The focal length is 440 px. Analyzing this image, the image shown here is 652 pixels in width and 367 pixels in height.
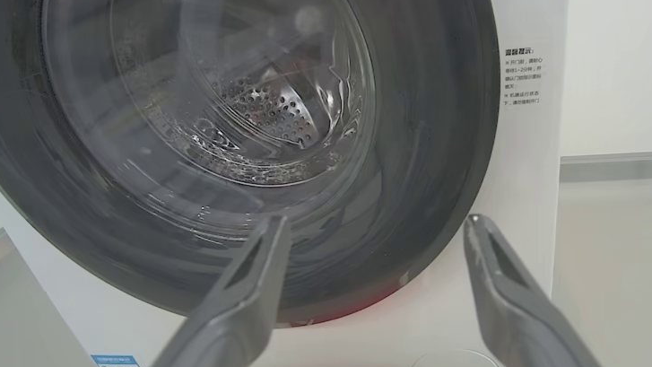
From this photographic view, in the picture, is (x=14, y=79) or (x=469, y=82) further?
(x=14, y=79)

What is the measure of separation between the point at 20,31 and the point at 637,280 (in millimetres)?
886

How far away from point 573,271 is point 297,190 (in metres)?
0.578

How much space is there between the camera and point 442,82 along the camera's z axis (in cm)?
32.8

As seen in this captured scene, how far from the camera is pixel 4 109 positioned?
44.1 centimetres

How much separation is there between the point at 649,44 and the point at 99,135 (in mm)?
953

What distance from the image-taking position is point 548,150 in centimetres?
35.9

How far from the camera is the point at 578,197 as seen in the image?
37.92 inches

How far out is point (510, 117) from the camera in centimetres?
35.3

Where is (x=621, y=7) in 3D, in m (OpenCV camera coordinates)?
(0.564, -0.342, 0.795)

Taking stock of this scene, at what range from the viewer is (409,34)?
12.73 inches

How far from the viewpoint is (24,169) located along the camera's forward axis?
0.466 meters

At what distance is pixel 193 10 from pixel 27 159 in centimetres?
21.8

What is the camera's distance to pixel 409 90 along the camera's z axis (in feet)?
1.132

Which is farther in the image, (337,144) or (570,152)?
(570,152)

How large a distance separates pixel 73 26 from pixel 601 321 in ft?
2.504

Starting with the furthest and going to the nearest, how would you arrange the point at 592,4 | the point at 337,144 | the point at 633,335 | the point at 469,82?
the point at 592,4
the point at 633,335
the point at 337,144
the point at 469,82

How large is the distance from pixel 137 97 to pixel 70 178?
106 millimetres

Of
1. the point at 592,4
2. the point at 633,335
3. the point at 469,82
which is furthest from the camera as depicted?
the point at 592,4

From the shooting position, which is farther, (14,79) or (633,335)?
(633,335)

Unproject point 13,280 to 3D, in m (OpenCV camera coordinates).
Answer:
(-0.776, 0.244, 1.183)

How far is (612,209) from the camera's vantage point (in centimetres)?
88.8

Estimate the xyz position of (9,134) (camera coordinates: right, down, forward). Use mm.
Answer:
(-292, -44, 452)
